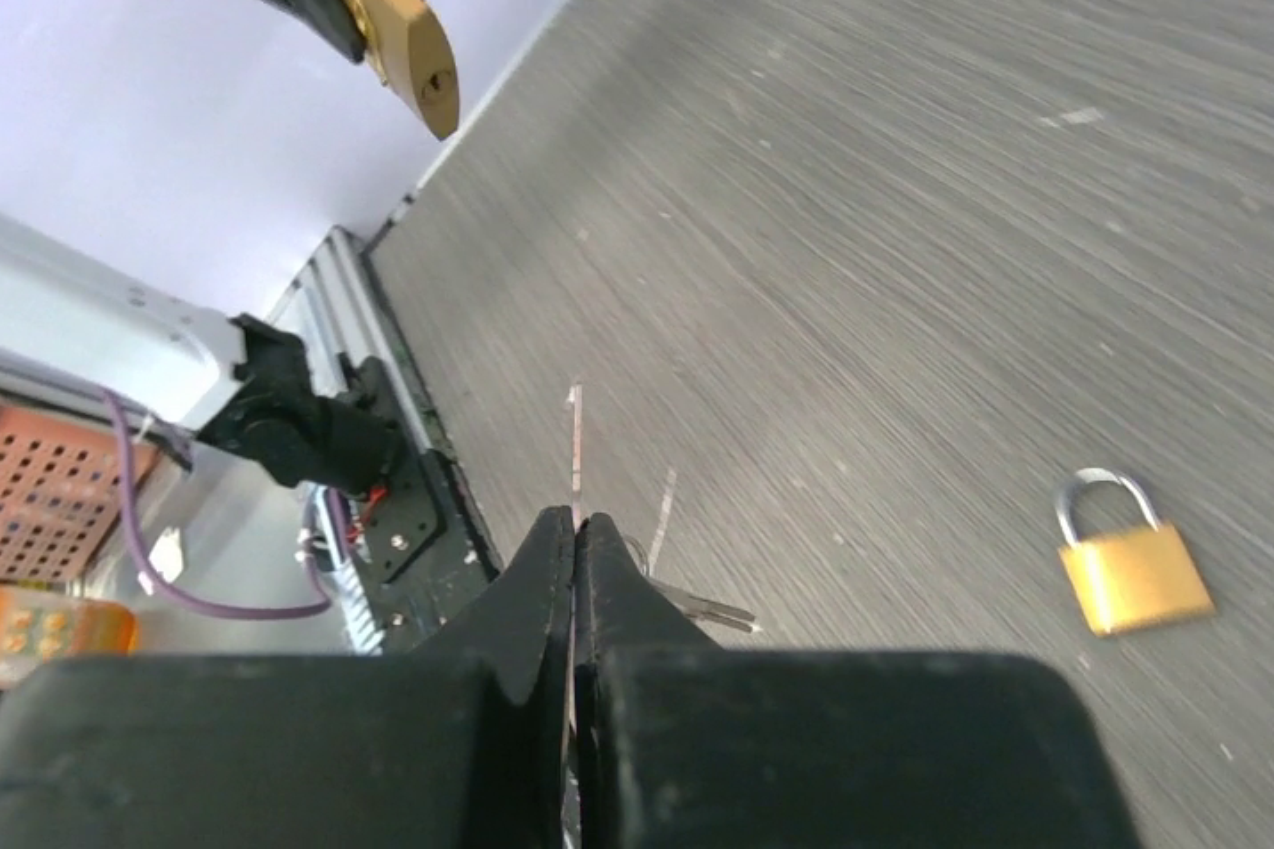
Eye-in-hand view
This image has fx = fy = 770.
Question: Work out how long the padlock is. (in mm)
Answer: 61

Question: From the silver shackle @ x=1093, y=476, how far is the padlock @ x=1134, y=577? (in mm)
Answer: 44

